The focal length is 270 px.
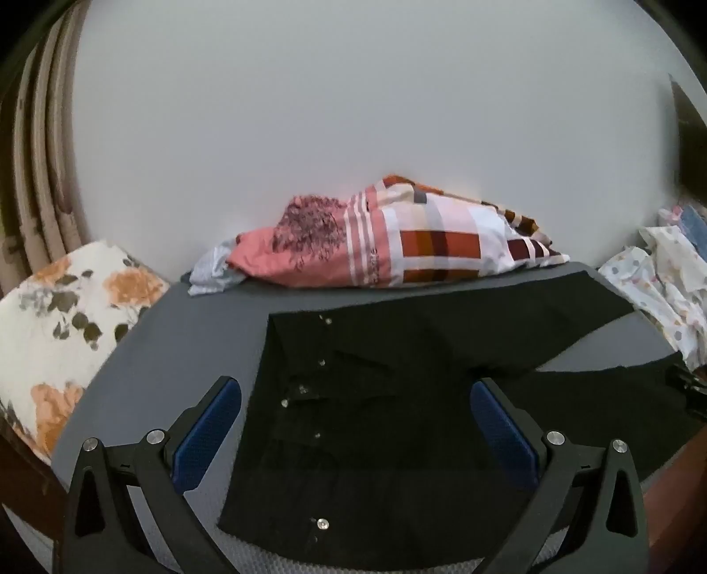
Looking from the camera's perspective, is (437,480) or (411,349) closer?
(437,480)

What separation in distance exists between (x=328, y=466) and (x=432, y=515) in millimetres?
106

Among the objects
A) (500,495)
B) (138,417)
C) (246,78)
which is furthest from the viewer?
(246,78)

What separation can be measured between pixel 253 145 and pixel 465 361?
615mm

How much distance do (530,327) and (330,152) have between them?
1.774 feet

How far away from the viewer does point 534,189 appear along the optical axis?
587mm

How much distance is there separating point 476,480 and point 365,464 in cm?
10.6

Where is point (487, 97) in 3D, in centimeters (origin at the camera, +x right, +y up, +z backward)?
(32.4, 49.0, -47.1)

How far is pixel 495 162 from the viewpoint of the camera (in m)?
0.56

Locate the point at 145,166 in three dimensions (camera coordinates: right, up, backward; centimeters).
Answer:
(-57.7, 36.0, -51.6)

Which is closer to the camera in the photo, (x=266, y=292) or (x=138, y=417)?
(x=138, y=417)

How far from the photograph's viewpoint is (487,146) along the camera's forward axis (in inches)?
21.24

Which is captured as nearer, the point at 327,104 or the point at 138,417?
the point at 138,417

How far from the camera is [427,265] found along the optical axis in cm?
47.9

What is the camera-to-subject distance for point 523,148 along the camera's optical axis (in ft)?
1.75

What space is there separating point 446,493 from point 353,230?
0.43 m

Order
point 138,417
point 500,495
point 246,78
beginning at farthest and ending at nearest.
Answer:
1. point 246,78
2. point 138,417
3. point 500,495

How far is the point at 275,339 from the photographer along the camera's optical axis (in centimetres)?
37.9

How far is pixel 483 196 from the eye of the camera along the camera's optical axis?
0.61 m

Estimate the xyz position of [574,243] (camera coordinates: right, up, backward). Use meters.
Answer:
(0.719, 0.174, -0.661)

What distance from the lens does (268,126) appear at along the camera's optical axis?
512 millimetres

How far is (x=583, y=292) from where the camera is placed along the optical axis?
444mm

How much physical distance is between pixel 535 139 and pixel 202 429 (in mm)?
836
